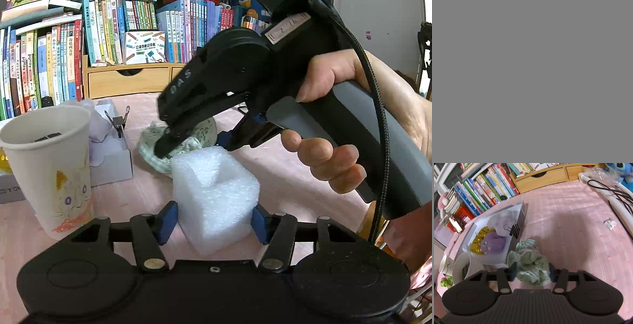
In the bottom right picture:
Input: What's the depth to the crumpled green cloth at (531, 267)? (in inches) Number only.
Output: 4.6
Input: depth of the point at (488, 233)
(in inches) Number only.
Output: 10.1
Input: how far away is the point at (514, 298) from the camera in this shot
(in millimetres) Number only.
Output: 50
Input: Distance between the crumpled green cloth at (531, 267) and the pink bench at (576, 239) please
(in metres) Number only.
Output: 0.114
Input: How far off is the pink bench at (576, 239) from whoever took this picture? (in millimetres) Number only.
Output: 173
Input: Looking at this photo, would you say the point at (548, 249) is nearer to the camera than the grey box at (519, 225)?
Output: yes
